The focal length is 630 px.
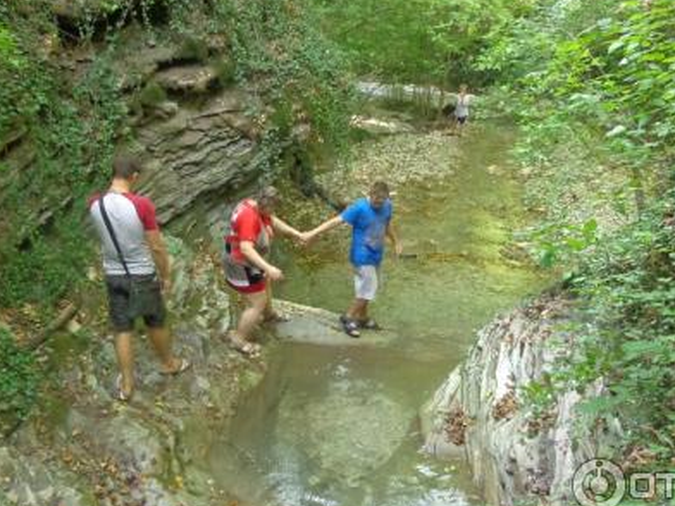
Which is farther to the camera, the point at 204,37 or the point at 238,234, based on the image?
the point at 204,37

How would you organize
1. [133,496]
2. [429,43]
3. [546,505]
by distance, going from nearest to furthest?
[546,505] → [133,496] → [429,43]

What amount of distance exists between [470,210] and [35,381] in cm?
1198

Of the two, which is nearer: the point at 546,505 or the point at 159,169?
the point at 546,505

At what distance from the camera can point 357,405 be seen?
6.18 metres

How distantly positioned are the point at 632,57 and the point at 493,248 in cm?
883

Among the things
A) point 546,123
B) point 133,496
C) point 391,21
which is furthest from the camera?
point 391,21

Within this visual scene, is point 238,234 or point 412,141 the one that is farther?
point 412,141

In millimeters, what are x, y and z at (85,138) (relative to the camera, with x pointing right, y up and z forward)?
(-2556, 1160, 6274)

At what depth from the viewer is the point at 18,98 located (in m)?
5.67

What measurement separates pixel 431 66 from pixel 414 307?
47.0 feet

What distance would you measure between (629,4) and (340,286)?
7.01 m

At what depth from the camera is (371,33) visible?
57.8ft

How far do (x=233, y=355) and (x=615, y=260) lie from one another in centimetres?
393

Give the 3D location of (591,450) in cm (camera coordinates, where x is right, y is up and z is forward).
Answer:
(139, -108, 355)

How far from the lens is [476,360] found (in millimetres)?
5643

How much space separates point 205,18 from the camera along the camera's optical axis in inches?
334

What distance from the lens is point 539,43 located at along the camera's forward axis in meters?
6.64

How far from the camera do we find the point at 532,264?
466 inches

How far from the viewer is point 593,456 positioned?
11.5 ft

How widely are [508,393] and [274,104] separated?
595 cm

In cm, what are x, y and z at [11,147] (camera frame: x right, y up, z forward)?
(-302, 98, 571)

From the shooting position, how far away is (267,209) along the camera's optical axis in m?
6.51
